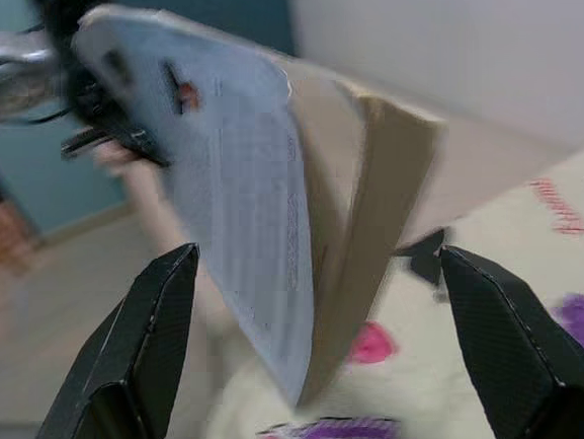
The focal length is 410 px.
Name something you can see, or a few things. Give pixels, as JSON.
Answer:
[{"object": "book", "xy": [267, 221]}]

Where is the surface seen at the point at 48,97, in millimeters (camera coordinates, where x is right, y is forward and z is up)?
(-188, 309, 93)

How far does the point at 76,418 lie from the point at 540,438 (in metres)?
0.076

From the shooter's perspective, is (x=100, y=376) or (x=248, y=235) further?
(x=248, y=235)

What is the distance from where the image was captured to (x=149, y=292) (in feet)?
0.274

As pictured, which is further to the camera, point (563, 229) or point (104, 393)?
point (563, 229)

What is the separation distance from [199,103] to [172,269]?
0.418ft

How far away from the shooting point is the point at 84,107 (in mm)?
272

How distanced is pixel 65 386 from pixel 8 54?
12.55 inches

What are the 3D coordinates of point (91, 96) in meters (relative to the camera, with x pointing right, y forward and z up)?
(-0.134, 0.270, 0.082)

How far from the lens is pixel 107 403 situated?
0.067 meters

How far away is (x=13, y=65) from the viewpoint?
293 millimetres

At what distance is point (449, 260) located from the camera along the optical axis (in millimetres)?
111

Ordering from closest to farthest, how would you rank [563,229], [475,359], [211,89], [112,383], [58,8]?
[112,383] → [475,359] → [211,89] → [58,8] → [563,229]

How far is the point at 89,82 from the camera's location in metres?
0.266

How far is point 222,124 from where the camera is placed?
186 mm

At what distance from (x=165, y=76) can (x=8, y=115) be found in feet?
0.613

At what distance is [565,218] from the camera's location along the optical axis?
0.717 meters
